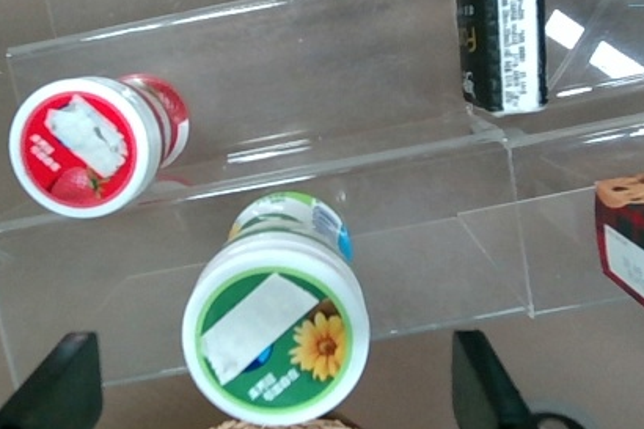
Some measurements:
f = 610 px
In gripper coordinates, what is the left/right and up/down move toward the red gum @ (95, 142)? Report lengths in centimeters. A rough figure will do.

left by 7 cm; up by 4 cm

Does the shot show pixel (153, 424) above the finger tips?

no

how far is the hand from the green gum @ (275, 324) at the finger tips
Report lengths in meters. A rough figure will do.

0.02 m

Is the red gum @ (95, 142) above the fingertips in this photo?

yes

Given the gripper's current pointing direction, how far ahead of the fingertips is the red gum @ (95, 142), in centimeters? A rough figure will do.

8 cm

